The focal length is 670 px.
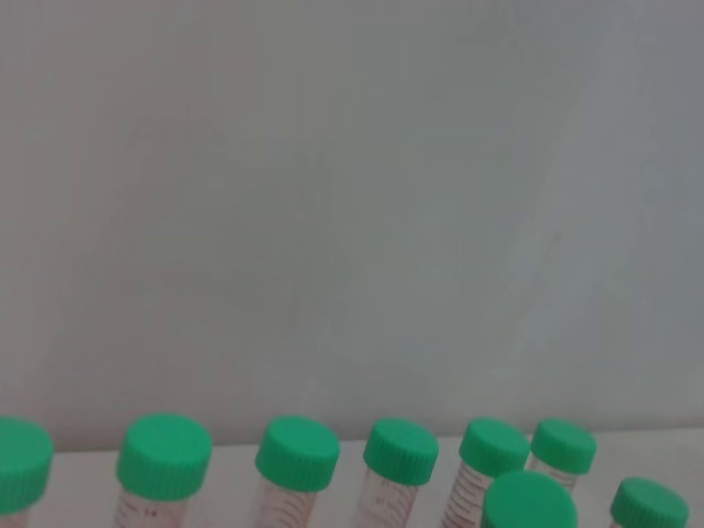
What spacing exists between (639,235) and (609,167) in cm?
7.0

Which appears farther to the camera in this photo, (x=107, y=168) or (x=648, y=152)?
(x=648, y=152)

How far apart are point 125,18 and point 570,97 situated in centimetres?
28.3

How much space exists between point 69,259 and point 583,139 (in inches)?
13.42

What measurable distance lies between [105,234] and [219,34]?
125 millimetres

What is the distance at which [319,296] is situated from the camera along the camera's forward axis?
0.441m

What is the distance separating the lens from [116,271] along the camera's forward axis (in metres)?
0.384

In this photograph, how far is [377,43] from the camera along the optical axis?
1.267 ft

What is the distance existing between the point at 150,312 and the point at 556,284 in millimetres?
298

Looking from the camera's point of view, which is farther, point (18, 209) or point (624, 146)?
point (624, 146)

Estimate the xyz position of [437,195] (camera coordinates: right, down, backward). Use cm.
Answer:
(6.1, -4.7, -44.2)

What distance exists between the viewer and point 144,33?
0.339 m

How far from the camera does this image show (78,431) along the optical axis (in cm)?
42.1

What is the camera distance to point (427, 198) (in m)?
0.440

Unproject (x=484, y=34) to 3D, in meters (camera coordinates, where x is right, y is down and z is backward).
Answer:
(0.085, -0.141, -0.408)

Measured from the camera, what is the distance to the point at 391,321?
1.548 ft

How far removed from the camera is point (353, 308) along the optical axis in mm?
455

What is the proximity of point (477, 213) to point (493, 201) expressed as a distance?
0.013 m

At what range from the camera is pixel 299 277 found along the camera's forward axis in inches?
16.90

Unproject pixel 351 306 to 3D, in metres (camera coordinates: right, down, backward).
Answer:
(0.005, 0.027, -0.454)
